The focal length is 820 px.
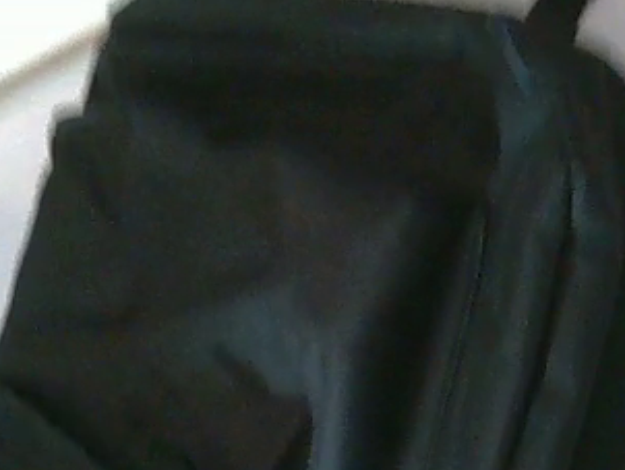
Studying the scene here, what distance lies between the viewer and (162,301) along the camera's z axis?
0.304m

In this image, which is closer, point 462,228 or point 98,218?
point 462,228

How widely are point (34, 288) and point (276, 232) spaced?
0.490 feet

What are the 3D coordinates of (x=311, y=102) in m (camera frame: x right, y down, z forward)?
(0.000, -0.043, 0.271)

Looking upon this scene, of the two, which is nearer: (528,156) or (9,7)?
(528,156)

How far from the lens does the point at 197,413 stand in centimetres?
28.2

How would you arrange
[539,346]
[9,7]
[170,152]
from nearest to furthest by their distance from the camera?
1. [539,346]
2. [170,152]
3. [9,7]

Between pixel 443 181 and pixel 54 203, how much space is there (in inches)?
7.73

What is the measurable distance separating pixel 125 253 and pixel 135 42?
0.314 feet

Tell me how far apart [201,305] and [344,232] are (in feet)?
0.238

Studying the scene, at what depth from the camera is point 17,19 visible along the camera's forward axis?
0.533 metres

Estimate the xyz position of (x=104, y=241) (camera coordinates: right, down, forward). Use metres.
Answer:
(-0.084, 0.003, 0.333)

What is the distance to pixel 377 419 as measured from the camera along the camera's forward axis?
0.235 meters

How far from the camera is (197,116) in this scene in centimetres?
30.8

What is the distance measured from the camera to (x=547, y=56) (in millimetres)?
219

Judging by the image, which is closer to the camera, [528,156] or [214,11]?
[528,156]

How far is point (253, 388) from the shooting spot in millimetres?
267

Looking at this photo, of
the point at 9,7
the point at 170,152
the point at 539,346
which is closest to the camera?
the point at 539,346

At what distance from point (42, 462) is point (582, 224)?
24.0 centimetres

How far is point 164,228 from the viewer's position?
30.8 cm

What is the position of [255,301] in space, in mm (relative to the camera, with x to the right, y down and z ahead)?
(-19, 22, 267)

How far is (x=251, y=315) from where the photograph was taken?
26.9cm

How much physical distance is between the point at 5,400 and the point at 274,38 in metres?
0.196
